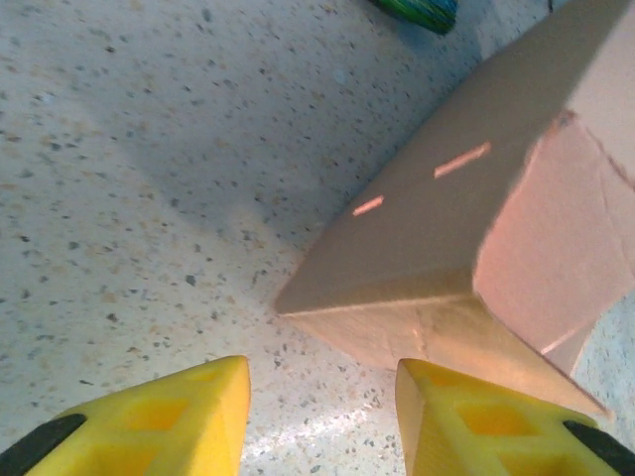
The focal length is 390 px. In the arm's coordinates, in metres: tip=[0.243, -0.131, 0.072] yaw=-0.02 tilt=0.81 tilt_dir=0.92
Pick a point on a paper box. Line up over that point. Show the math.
Paper box: pixel (479, 260)
Where the gripper would land: (236, 349)
Gap right in the image ≈ 0.008 m
Gap up in the image ≈ 0.026 m
Image right, in the arm's axes = (cos(yaw), sin(yaw)) = (cos(-0.02), sin(-0.02)) = (1.000, -0.020)
Image up, in the arm's axes = (-sin(yaw), cos(yaw)) = (0.020, 1.000)
Move = gap right · image right + gap up · image up = 0.008 · (1.000, -0.020) + 0.026 · (0.020, 1.000) = (0.009, 0.026) m
New position = tip + move = (0.243, -0.131) + (0.009, 0.026) = (0.252, -0.105) m
Distance to move = √(0.009² + 0.026²) = 0.028 m
Already lined up (within 0.02 m)? 0.028 ≥ 0.02, so no
